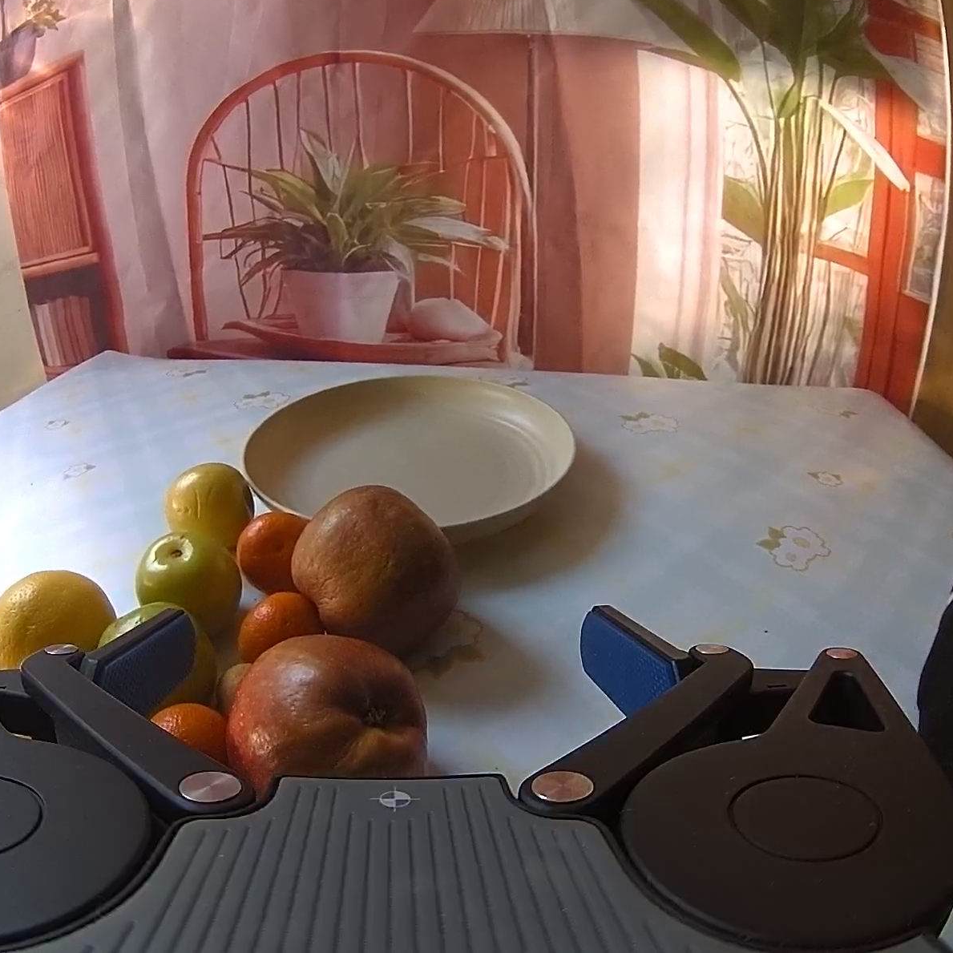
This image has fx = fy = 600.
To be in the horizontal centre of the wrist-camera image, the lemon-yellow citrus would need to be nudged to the right.
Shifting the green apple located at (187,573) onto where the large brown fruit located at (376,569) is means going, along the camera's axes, 78 millimetres to the right, 7 millimetres up and 25 millimetres back.
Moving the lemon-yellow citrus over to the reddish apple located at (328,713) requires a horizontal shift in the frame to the right.
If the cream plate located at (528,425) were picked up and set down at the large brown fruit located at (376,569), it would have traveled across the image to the left.
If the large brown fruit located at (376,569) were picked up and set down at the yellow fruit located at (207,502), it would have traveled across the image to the left.
